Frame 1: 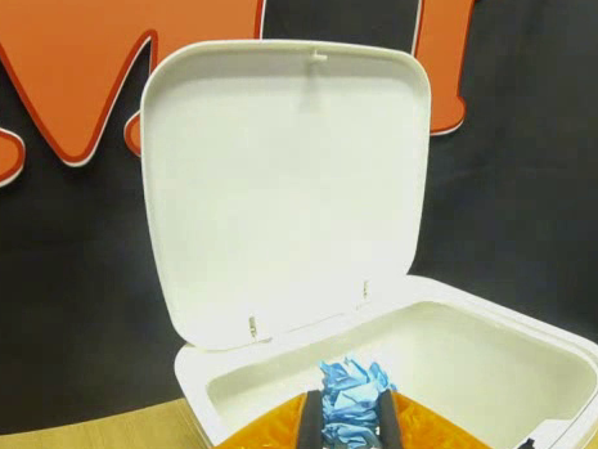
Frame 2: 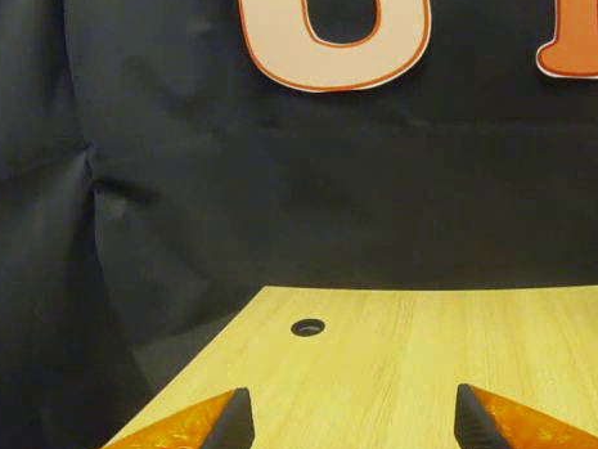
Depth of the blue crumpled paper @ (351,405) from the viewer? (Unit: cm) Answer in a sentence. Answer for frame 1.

As far as I can tell, the blue crumpled paper @ (351,405) is 14.1 centimeters from the camera.

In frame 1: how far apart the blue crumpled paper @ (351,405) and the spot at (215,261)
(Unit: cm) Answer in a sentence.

A straight line from the blue crumpled paper @ (351,405) to the spot at (215,261) would be 14.0 centimeters long.

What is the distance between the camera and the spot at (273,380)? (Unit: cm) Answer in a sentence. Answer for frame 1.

Looking through the camera, the spot at (273,380) is about 27.2 centimeters away.

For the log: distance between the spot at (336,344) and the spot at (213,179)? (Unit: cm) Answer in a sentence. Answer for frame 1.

The spot at (213,179) lies at a distance from the spot at (336,344) of about 16.0 centimeters.

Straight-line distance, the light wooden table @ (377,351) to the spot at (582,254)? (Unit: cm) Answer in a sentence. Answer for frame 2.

A string stretched from the light wooden table @ (377,351) to the spot at (582,254) would measure 38.4 centimeters.

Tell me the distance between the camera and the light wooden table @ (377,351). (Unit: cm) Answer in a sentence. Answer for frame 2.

The distance between the lens and the light wooden table @ (377,351) is 55.2 centimeters.

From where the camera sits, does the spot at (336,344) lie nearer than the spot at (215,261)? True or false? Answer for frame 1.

false

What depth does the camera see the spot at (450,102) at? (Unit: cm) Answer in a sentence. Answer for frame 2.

Relative to the camera, the spot at (450,102) sits at a depth of 51.9 centimeters.

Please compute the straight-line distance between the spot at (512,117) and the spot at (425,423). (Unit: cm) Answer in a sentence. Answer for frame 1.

From the spot at (512,117) to the spot at (425,423) it is 69.9 centimeters.

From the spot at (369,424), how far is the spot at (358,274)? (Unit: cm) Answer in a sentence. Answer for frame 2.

As the crow flies, the spot at (369,424) to the spot at (358,274) is 33.8 centimeters.

